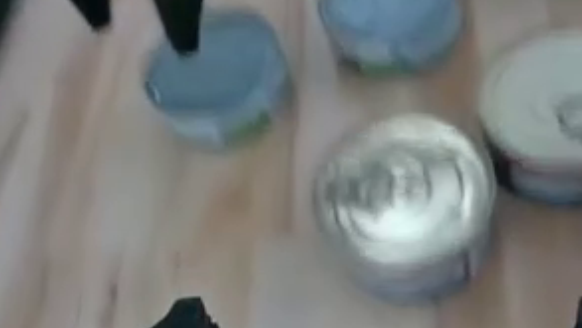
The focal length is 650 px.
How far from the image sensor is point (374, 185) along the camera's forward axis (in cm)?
30.5

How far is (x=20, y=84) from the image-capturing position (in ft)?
1.61

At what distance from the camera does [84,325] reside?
0.35 meters

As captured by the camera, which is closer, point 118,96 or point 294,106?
point 294,106

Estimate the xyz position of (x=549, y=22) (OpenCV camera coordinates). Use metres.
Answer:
(0.157, -0.086, 0.390)

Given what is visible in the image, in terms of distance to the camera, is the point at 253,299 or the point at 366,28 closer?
the point at 253,299

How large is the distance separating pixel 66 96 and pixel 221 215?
0.559ft

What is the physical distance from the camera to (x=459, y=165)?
0.30 meters

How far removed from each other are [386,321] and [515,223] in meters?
0.08

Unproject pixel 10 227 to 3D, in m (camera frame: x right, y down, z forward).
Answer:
(-0.174, 0.040, 0.409)

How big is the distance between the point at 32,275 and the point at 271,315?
0.501 ft

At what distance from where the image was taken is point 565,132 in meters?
0.30

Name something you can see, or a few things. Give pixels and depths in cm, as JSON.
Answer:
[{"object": "gold tin", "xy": [402, 201], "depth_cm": 29.6}]

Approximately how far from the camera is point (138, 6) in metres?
0.51

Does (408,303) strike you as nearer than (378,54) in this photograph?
Yes

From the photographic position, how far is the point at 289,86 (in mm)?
411

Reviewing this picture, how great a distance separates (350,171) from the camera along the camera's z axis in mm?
313

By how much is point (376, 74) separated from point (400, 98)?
0.02 metres
